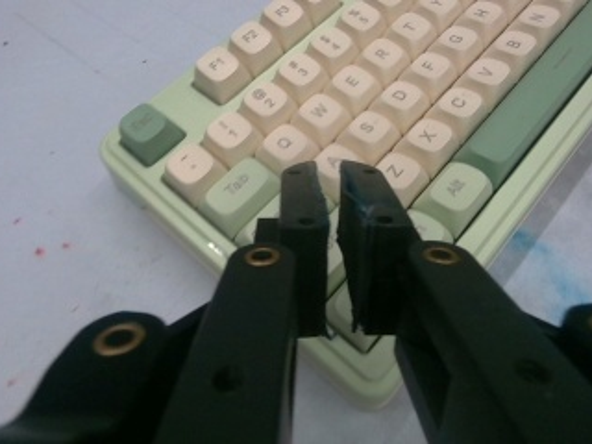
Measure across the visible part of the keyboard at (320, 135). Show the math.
Actual size ~ 18.0 cm
Edge pixels: (106, 135), (583, 135)
Size in pixels = 583 - 106 = 477 px
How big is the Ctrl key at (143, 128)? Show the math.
Actual size ~ 2.0 cm
Edge pixels: (127, 112), (165, 150)
Size in pixels = sqrt((165 - 127)**2 + (150 - 112)**2) = 54 px
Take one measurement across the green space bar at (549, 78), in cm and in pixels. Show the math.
Actual size ~ 1.7 cm
Edge pixels: (532, 65), (570, 95)
Size in pixels = sqrt((570 - 532)**2 + (95 - 65)**2) = 48 px
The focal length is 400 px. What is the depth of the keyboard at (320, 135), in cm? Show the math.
Distance from the camera = focal length * actual size / size in pixels = 400 * 18.0 / 477 = 15.1 cm
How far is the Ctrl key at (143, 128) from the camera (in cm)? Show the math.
Distance from the camera = focal length * actual size / size in pixels = 400 * 2.0 / 54 = 14.8 cm
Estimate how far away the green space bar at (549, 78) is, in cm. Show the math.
Distance from the camera = focal length * actual size / size in pixels = 400 * 1.7 / 48 = 14.2 cm
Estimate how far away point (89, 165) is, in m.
0.193
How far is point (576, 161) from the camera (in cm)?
16.0
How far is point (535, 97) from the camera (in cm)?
14.3
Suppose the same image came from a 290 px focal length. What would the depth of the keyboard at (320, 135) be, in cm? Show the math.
Distance from the camera = focal length * actual size / size in pixels = 290 * 18.0 / 477 = 10.9 cm
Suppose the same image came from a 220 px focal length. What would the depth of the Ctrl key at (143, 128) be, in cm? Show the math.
Distance from the camera = focal length * actual size / size in pixels = 220 * 2.0 / 54 = 8.1 cm
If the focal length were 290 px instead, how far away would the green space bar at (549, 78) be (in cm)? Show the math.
Distance from the camera = focal length * actual size / size in pixels = 290 * 1.7 / 48 = 10.3 cm
